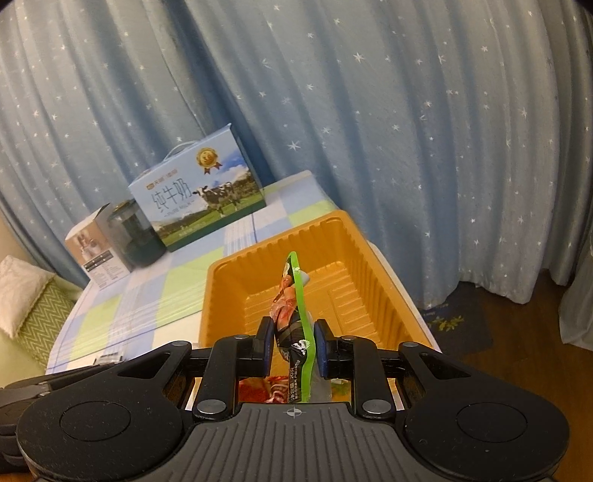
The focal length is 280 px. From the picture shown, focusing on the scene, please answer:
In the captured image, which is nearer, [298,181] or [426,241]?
[298,181]

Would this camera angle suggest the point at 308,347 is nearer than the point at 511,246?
Yes

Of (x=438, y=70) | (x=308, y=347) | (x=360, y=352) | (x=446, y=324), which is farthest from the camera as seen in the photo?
(x=446, y=324)

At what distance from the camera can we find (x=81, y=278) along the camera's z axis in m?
1.264

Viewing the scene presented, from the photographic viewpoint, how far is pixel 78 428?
0.036m

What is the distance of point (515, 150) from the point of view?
0.636 meters

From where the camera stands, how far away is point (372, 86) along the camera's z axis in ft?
2.095

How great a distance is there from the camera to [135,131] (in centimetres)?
77.2

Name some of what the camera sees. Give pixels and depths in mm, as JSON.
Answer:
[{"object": "green-edged packet", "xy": [293, 313], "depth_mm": 141}]

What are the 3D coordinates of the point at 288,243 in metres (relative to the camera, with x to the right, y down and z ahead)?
(-0.012, 0.003, 0.398)

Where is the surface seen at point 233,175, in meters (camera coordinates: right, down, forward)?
(-0.138, -0.147, 0.606)

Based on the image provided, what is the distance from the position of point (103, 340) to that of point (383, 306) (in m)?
0.544

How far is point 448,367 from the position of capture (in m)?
0.070

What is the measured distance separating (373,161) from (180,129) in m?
0.547

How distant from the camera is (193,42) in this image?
0.609 meters

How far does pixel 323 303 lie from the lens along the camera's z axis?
356mm

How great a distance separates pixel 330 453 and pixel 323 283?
1.135ft

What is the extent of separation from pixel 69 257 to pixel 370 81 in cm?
161.0
